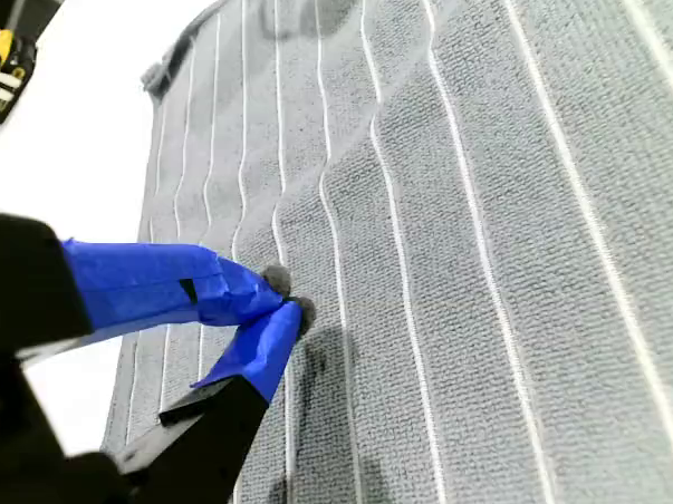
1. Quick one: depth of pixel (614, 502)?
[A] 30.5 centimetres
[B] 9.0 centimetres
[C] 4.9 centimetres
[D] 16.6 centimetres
B
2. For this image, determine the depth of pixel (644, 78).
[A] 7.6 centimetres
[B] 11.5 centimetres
B
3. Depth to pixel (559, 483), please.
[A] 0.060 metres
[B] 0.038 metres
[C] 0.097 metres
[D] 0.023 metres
C
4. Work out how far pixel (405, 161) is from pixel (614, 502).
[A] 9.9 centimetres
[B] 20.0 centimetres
A
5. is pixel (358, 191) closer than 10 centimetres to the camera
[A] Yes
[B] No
B
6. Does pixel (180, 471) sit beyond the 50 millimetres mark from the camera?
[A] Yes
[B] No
A
